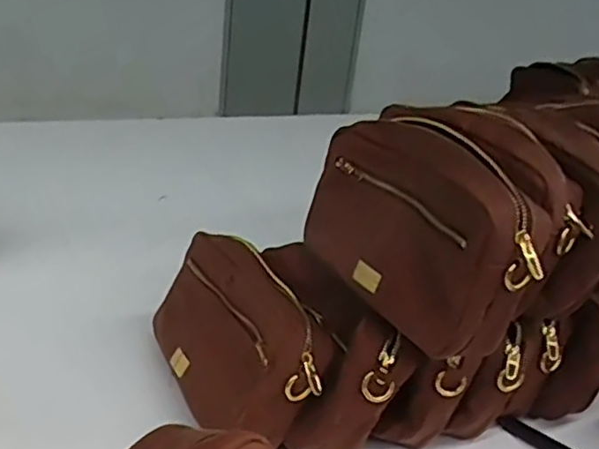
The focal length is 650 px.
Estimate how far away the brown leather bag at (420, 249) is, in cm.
48.0
